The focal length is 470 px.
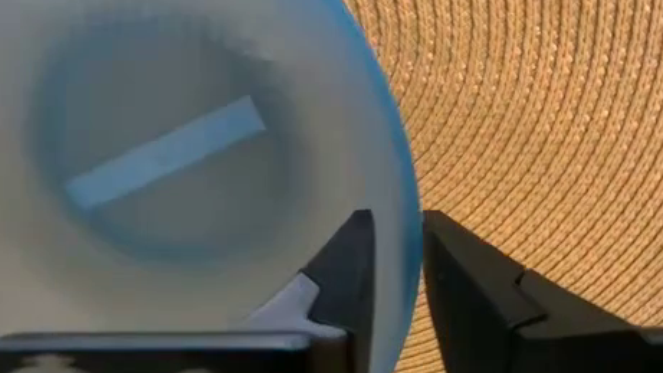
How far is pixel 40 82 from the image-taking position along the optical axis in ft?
0.523

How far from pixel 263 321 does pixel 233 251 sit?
0.117 meters

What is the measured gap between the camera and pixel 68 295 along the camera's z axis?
0.615 feet

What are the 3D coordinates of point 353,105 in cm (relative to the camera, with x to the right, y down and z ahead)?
(0.7, -2.6, 14.8)

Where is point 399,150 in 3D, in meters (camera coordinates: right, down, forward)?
(0.022, -0.012, 0.152)

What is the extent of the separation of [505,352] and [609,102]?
4.48 inches

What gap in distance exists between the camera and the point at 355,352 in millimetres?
62

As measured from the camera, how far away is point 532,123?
0.146 m

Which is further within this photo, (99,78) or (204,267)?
(204,267)

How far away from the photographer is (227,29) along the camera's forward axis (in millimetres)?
145

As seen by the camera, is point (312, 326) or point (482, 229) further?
point (482, 229)

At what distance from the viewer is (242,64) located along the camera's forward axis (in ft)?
0.489

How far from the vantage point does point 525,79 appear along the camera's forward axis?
141 mm

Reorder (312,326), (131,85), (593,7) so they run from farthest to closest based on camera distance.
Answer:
(131,85) → (593,7) → (312,326)

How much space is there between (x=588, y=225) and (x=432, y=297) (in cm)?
9.2

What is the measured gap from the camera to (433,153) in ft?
0.506

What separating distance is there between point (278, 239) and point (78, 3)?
0.100 meters

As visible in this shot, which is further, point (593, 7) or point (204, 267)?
point (204, 267)

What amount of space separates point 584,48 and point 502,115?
3.2 cm

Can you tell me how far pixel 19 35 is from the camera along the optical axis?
0.502 ft

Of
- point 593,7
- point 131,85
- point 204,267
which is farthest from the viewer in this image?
point 204,267

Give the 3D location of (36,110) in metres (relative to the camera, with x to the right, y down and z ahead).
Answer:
(-0.100, -0.026, 0.163)

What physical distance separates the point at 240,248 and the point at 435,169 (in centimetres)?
7.6
